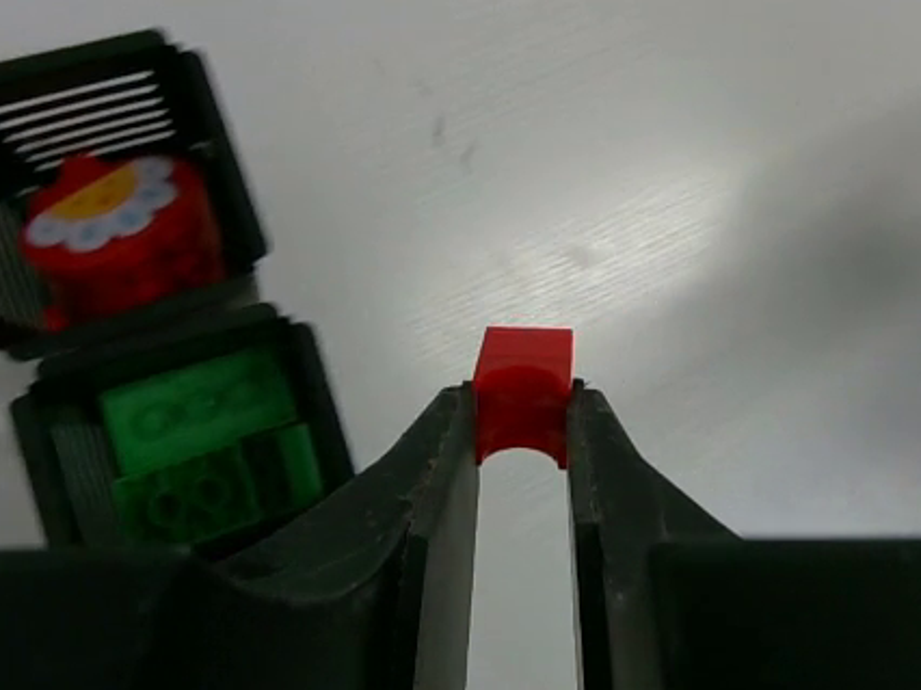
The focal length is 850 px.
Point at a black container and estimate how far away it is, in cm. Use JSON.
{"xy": [124, 96], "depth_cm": 28.1}
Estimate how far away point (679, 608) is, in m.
0.032
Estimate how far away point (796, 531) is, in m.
0.423
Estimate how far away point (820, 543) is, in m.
0.034
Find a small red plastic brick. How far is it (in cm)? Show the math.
Position in the image: (522, 381)
Opposite edges: (520, 447), (525, 330)
Apparent span = √((525 - 520)² + (447 - 330)²) = 117 px
True span ≈ 2.0 cm
Depth = focal length × true span / apparent span = 850 × 2.0 / 117 = 14.5 cm
